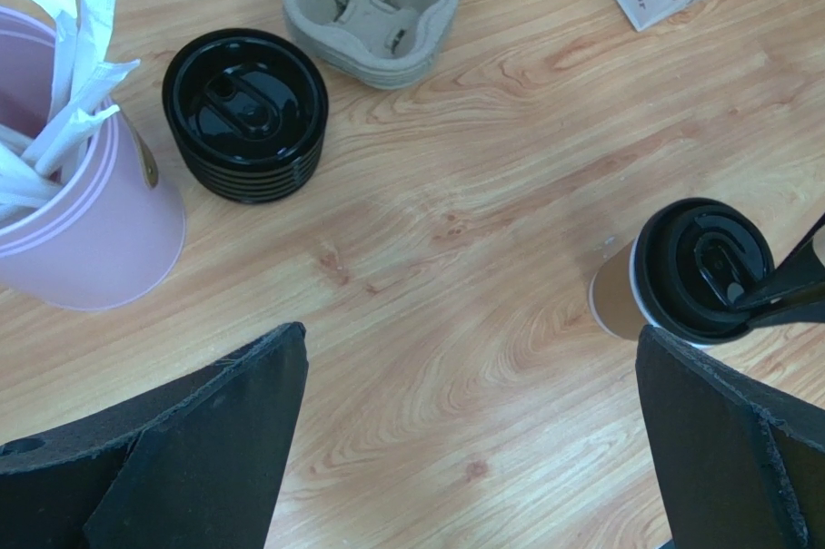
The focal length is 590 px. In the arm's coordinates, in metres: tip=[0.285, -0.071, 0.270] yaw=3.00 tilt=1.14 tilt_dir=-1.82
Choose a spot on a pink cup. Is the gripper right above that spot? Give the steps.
Pink cup: pixel (87, 253)
Going straight down, the gripper lands at: (390, 392)
Offset right in the picture ≈ -0.155 m
Offset up in the picture ≈ 0.058 m
Picture right, in the arm's axes = (cos(yaw), sin(yaw)) = (cos(3.00), sin(3.00)) = (-0.990, 0.141)
Picture up, in the arm's axes = (-sin(yaw), cos(yaw)) = (-0.141, -0.990)
Move = offset right × picture right + offset up × picture up = -0.155 × (-0.990, 0.141) + 0.058 × (-0.141, -0.990) = (0.145, -0.079) m
Target = tip + move = (0.285, -0.071) + (0.145, -0.079) = (0.430, -0.150) m
Length of the move = √(0.145² + (-0.079)²) = 0.165 m
Lined up (within 0.02 m)? 0.165 ≥ 0.02, so no
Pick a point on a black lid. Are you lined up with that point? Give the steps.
Black lid: pixel (244, 94)
Going straight down, the gripper lands at: (390, 392)
Offset right in the picture ≈ -0.099 m
Offset up in the picture ≈ 0.170 m
Picture right, in the arm's axes = (cos(yaw), sin(yaw)) = (cos(3.00), sin(3.00)) = (-0.990, 0.141)
Picture up, in the arm's axes = (-sin(yaw), cos(yaw)) = (-0.141, -0.990)
Move = offset right × picture right + offset up × picture up = -0.099 × (-0.990, 0.141) + 0.170 × (-0.141, -0.990) = (0.074, -0.182) m
Target = tip + move = (0.285, -0.071) + (0.074, -0.182) = (0.359, -0.253) m
Length of the move = √(0.074² + (-0.182)²) = 0.196 m
Lined up (within 0.02 m)? 0.196 ≥ 0.02, so no
